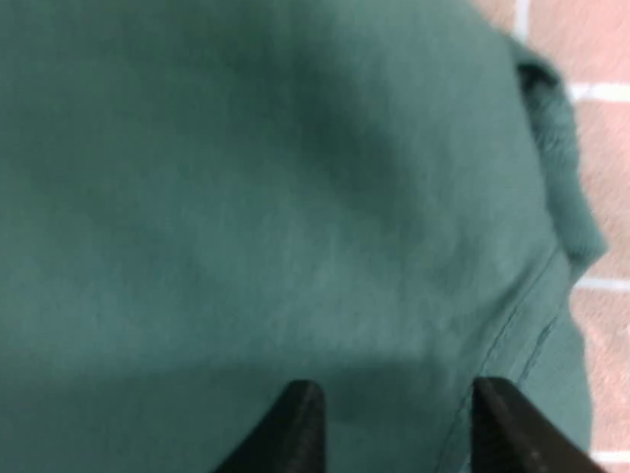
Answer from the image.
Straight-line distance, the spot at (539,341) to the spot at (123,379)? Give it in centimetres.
approximately 8.0 cm
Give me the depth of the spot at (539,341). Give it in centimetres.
approximately 12.8 cm
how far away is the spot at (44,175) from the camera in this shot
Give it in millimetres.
approximately 135 mm
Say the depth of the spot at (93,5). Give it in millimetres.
approximately 130 mm
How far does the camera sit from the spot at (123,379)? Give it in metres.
approximately 0.137 m
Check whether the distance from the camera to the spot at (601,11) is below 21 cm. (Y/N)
Y
